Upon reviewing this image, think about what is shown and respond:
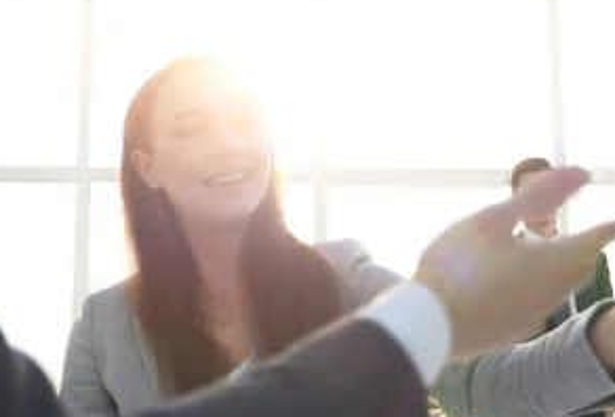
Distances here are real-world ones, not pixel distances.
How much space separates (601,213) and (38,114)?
2899mm

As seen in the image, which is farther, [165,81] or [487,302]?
[165,81]

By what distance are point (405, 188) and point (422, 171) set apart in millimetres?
120

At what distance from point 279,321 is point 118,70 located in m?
4.07

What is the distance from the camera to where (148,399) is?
1.67 m

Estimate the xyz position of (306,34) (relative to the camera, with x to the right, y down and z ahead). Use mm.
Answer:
(-7, -897, 5610)

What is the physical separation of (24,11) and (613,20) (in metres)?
3.06

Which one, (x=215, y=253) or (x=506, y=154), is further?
(x=506, y=154)

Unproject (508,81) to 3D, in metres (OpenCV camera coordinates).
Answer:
(1.02, -0.65, 5.64)

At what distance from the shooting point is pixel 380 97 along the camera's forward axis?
221 inches

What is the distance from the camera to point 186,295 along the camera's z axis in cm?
183

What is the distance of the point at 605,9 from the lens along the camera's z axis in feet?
18.9

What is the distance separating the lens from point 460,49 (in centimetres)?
563

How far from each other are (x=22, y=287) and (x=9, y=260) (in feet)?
0.55

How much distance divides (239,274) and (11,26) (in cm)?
406

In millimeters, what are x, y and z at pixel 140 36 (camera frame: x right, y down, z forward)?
(-876, -900, 5627)

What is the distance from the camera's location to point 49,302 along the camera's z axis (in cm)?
542

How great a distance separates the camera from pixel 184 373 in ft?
5.55

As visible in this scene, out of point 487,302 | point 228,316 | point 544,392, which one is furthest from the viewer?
point 228,316

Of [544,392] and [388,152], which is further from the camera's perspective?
[388,152]

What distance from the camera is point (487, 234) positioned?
73cm

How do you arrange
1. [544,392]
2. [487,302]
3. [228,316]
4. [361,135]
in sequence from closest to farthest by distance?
[487,302] → [544,392] → [228,316] → [361,135]

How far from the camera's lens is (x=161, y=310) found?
1769 millimetres
